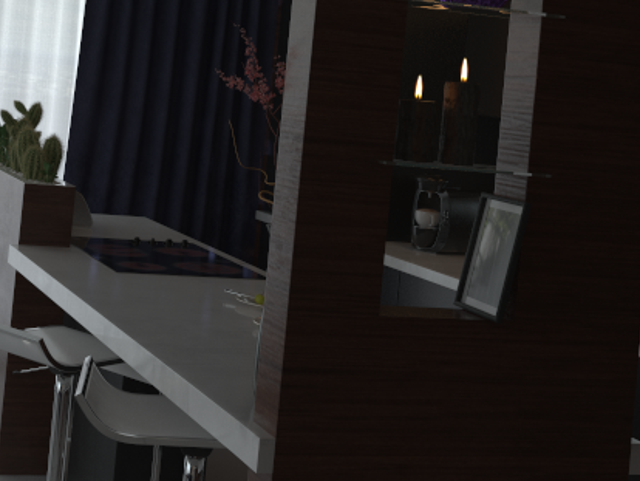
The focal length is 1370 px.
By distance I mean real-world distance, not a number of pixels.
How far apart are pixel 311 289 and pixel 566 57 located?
0.65 meters

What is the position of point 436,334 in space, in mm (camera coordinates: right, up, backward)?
(206, -165, -2547)

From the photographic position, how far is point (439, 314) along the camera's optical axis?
2584mm

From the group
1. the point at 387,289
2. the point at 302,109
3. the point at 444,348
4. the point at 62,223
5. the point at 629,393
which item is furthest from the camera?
the point at 387,289

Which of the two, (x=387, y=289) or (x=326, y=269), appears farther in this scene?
(x=387, y=289)

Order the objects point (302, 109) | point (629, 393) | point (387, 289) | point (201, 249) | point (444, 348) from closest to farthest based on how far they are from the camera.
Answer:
point (302, 109) → point (444, 348) → point (629, 393) → point (201, 249) → point (387, 289)

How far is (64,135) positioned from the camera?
622cm

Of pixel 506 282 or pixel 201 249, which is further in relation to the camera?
pixel 201 249

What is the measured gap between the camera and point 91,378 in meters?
3.03

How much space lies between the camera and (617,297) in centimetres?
269

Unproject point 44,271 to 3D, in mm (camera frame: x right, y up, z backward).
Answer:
(-805, -95, -3988)

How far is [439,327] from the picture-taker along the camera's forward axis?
2548 mm

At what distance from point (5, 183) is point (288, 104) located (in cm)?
252

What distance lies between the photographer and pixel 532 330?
2627mm

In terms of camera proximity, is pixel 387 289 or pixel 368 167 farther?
pixel 387 289

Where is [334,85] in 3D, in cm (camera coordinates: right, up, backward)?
(3, 27, -240)

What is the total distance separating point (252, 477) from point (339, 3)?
0.86m

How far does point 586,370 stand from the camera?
2686 millimetres

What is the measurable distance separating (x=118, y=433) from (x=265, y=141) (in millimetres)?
3903

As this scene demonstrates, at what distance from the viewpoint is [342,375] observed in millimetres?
2481

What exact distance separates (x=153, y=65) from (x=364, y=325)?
13.4 feet

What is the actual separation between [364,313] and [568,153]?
0.50 meters

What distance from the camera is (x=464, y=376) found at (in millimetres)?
2581
